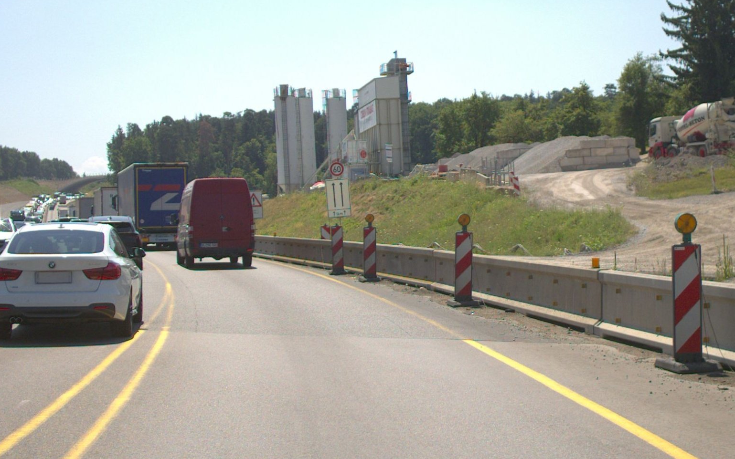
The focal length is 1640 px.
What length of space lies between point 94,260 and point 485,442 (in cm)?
951

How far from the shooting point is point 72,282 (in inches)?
776

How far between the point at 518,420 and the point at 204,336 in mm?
9411

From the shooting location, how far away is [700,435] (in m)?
11.1

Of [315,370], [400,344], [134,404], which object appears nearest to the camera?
[134,404]

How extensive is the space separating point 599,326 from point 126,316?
5.79m

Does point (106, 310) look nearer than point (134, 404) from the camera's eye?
No

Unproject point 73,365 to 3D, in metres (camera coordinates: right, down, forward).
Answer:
(-3.12, 1.43, 17.40)

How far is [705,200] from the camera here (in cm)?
7071

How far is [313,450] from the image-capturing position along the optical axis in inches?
426

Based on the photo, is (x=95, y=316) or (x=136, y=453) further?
(x=95, y=316)

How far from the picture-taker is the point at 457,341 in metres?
19.6

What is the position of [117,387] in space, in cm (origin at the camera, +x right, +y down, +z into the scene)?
(-229, 144, 1504)

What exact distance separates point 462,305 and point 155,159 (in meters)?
51.8

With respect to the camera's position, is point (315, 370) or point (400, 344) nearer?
point (315, 370)

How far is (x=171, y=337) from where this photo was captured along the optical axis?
2115cm

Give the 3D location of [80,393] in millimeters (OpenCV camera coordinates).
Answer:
(-2522, 1435, 14400)

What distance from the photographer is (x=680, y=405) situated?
1287 cm

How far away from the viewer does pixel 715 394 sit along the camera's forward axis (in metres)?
13.7

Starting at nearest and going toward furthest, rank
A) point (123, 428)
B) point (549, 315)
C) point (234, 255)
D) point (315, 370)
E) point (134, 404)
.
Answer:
point (123, 428)
point (134, 404)
point (315, 370)
point (549, 315)
point (234, 255)

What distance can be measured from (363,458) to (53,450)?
2145 millimetres

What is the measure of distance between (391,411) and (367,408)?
191 mm

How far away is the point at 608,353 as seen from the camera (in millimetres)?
17741
